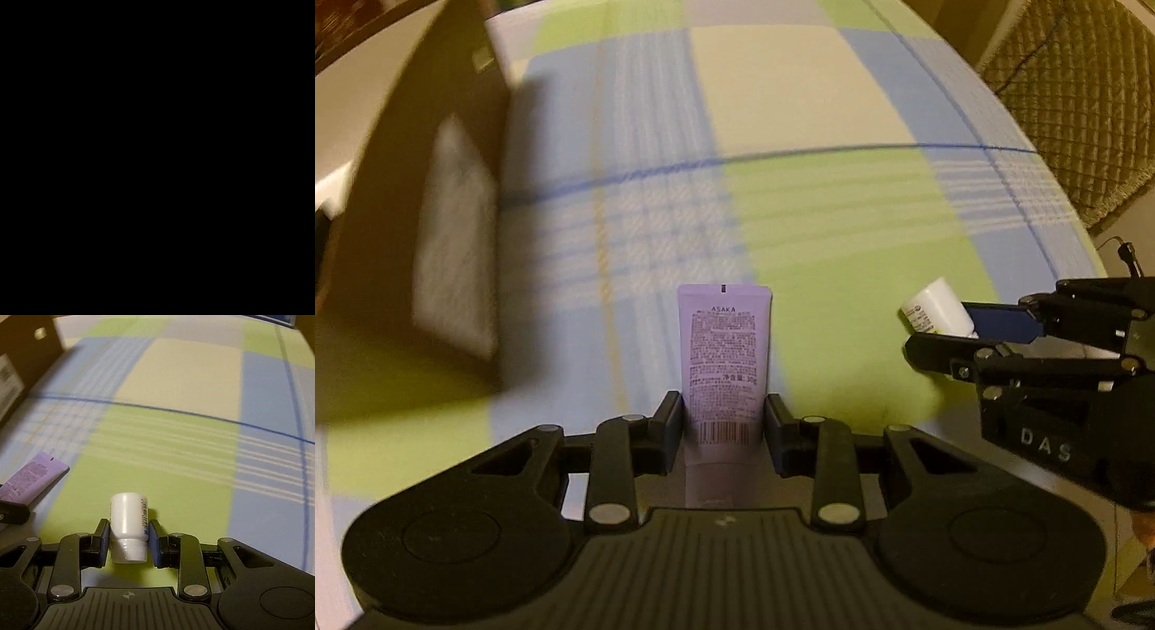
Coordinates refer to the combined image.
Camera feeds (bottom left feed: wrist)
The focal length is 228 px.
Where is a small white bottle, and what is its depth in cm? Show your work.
Pixel: (129, 521)
Endpoints: (129, 492), (129, 563)
Size in pixels = 563 - 492 = 71 px
True size: about 4.3 cm
Distance = focal length * true size / size in pixels = 228 * 4.3 / 71 = 13.8 cm
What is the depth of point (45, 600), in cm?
5.5
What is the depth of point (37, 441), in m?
0.243
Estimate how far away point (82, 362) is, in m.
0.322
